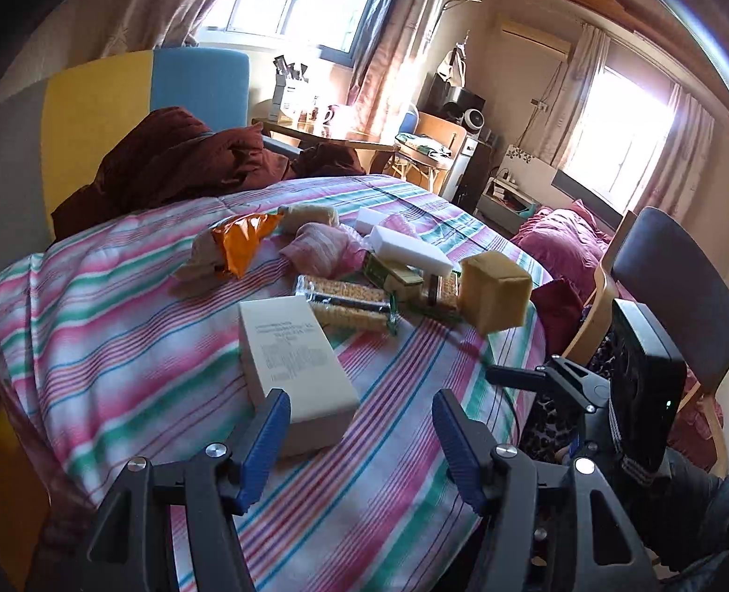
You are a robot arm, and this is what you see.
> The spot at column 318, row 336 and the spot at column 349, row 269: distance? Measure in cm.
17.9 cm
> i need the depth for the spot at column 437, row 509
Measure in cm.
15.1 cm
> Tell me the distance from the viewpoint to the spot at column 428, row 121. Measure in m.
1.990 m
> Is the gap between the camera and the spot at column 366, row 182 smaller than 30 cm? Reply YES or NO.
NO
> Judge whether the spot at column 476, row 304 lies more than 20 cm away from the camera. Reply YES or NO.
YES
